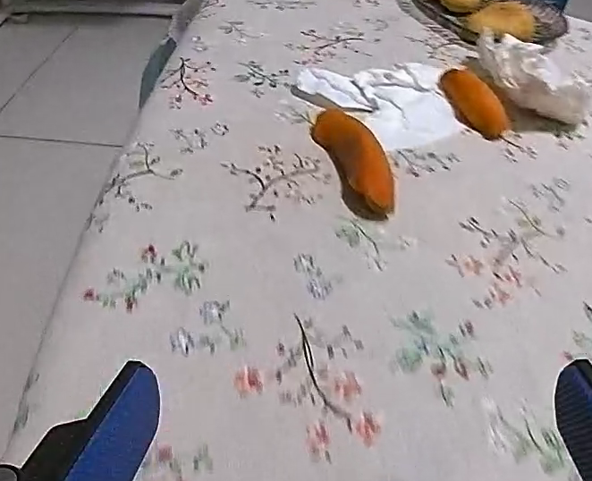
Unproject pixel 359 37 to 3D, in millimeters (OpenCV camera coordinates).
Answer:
(46, -152, 394)

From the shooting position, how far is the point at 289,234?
24.7cm

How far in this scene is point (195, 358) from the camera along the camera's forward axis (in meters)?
0.196

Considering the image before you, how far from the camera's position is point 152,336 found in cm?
20.1

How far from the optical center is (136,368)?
110mm

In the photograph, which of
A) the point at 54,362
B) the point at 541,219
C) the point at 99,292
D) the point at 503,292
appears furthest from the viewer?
the point at 541,219

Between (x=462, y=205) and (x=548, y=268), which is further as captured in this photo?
(x=462, y=205)

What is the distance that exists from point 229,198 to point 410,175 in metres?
0.096

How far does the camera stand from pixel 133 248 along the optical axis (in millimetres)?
230

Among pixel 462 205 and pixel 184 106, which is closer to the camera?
pixel 462 205

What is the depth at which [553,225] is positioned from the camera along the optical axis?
0.267 m

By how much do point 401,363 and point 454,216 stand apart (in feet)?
0.309

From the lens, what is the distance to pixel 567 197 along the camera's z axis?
0.286 meters

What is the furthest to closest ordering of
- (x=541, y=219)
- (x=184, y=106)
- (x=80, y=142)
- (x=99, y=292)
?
1. (x=80, y=142)
2. (x=184, y=106)
3. (x=541, y=219)
4. (x=99, y=292)

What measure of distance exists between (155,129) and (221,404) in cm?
16.6

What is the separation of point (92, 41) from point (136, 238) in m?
1.201

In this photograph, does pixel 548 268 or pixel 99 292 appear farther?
pixel 548 268

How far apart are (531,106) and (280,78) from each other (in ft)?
0.541

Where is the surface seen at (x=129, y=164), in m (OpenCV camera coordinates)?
(-0.085, -0.037, 0.268)

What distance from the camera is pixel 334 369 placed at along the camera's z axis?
0.651 ft

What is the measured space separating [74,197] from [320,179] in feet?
2.320

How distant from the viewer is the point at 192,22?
0.387 meters

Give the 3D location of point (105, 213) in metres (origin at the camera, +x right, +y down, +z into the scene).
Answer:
(-0.088, -0.012, 0.243)
